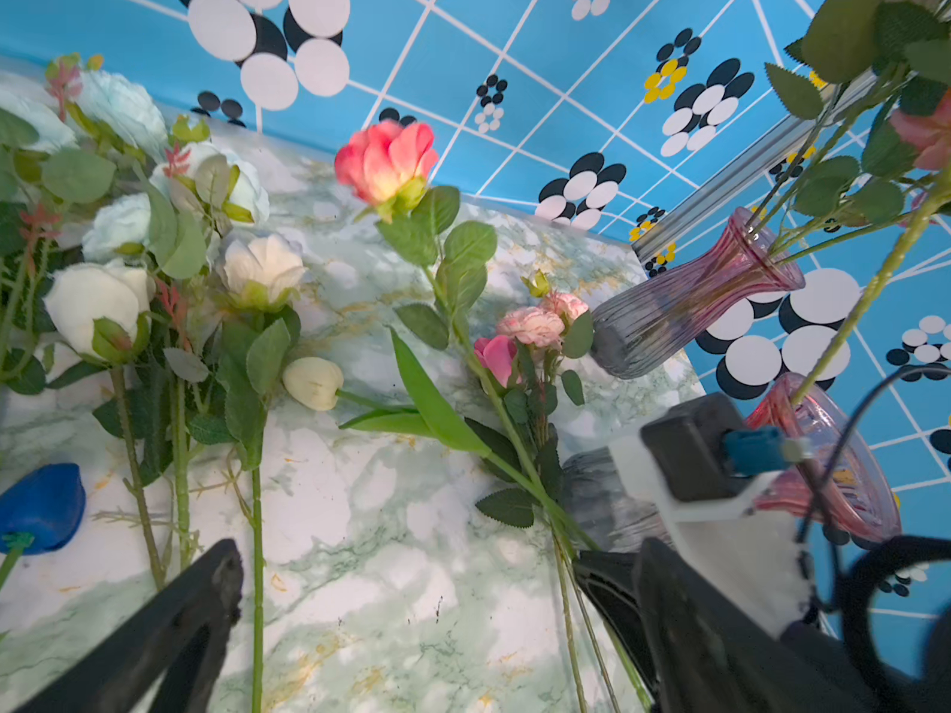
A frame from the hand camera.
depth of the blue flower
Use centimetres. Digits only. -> 20.1
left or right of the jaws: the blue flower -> left
